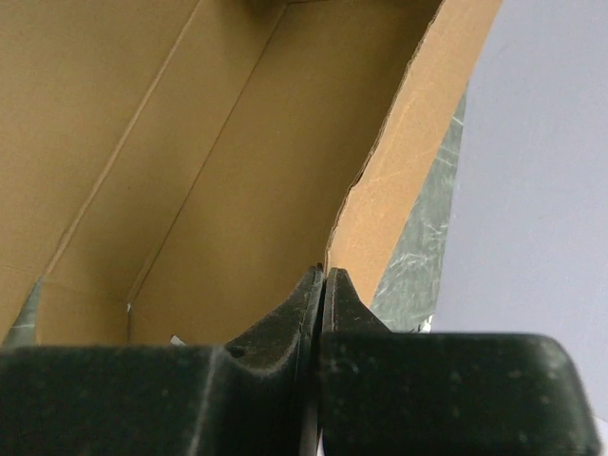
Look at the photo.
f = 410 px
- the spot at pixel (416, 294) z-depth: 63.8 cm
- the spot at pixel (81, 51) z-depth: 23.9 cm
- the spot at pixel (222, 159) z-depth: 29.3 cm
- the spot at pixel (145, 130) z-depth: 27.4 cm
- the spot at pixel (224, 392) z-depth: 3.7 cm
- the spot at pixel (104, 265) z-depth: 27.9 cm
